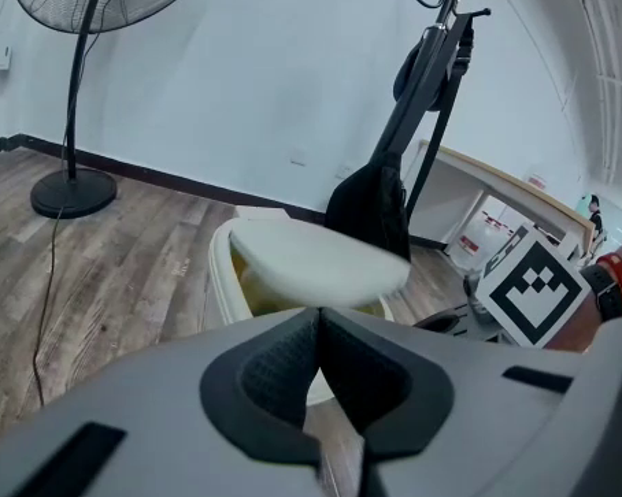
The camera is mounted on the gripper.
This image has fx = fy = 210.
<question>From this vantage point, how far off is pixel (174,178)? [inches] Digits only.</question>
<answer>38.5</answer>
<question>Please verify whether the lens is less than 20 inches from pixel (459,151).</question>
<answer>no</answer>
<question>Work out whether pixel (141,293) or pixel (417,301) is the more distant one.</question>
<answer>pixel (417,301)</answer>
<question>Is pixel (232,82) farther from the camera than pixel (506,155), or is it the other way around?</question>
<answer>pixel (506,155)</answer>
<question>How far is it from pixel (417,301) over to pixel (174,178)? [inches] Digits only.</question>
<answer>59.6</answer>
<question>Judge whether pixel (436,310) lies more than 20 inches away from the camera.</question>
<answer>yes</answer>
